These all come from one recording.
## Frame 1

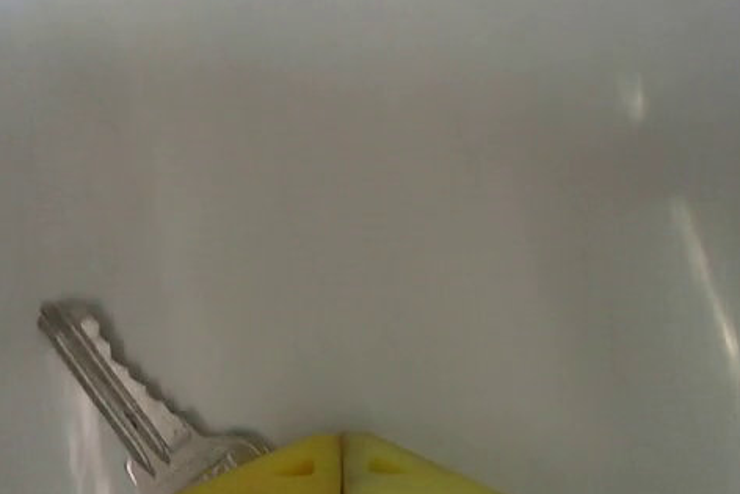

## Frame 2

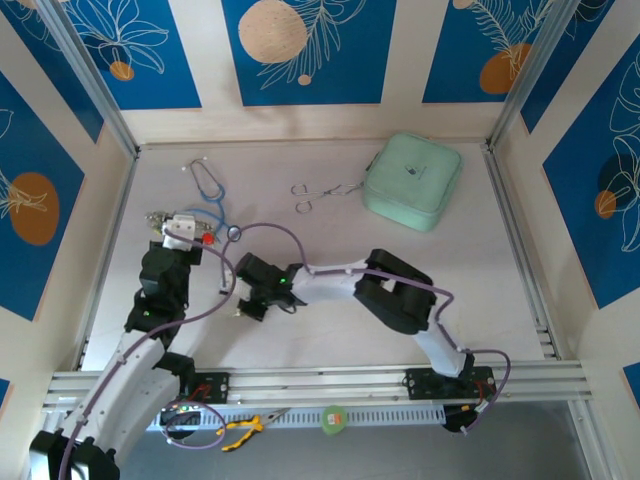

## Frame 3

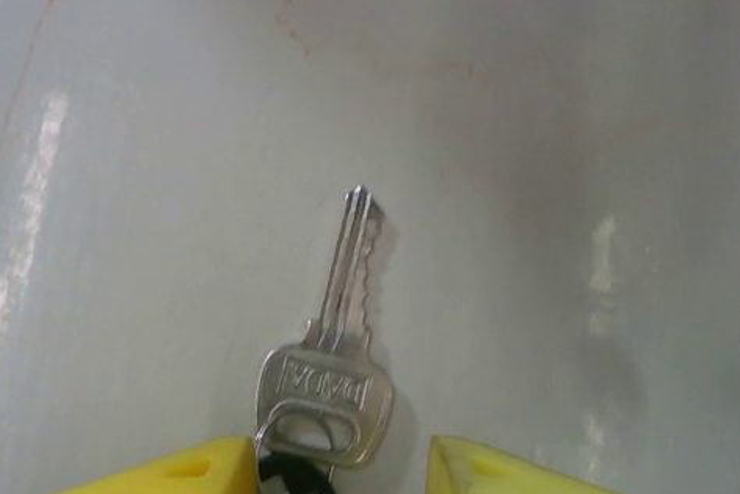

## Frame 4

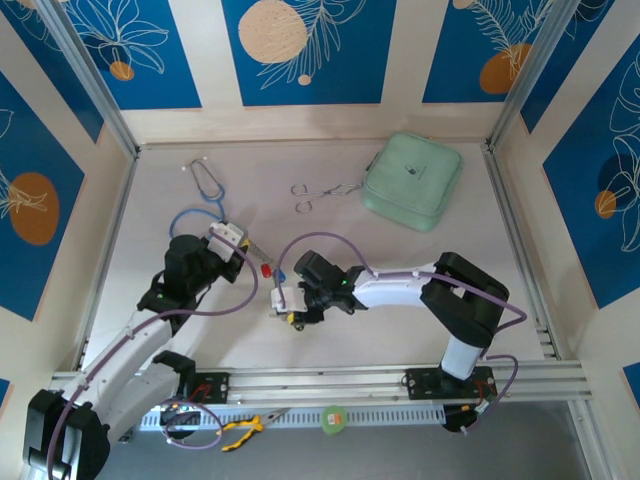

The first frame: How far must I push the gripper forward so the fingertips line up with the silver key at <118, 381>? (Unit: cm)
0.9 cm
